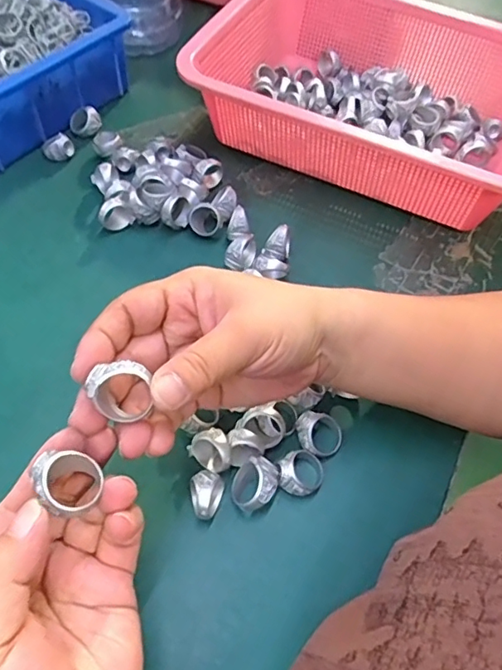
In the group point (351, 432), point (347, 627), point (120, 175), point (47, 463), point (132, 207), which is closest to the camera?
point (47, 463)

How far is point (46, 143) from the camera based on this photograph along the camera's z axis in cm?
46.1

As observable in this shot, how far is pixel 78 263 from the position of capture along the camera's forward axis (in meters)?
0.410

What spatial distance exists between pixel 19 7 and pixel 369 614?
535 millimetres

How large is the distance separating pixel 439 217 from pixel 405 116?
109 millimetres

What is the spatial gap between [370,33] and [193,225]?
286 mm

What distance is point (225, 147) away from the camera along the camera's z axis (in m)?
0.477

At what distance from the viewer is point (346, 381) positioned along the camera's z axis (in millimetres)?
297

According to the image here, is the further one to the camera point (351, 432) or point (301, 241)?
point (301, 241)

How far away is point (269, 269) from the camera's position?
385 mm

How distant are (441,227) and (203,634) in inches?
13.66

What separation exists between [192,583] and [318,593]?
0.069 m

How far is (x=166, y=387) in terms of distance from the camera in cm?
23.1

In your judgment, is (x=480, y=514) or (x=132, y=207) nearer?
(x=480, y=514)

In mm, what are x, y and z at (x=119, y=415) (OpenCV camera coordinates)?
(-58, 35, 240)

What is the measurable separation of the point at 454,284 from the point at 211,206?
0.655ft

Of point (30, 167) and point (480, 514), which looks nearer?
point (480, 514)

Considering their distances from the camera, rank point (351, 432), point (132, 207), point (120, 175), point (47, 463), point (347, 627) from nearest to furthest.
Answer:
point (47, 463) → point (347, 627) → point (351, 432) → point (132, 207) → point (120, 175)

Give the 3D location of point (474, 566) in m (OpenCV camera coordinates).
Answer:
(0.087, 0.090, 0.207)

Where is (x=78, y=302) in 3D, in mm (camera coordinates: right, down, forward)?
(-126, -24, 392)

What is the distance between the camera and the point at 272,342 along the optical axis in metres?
0.247

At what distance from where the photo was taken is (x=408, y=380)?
0.300 meters

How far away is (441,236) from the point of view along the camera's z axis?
0.439 meters
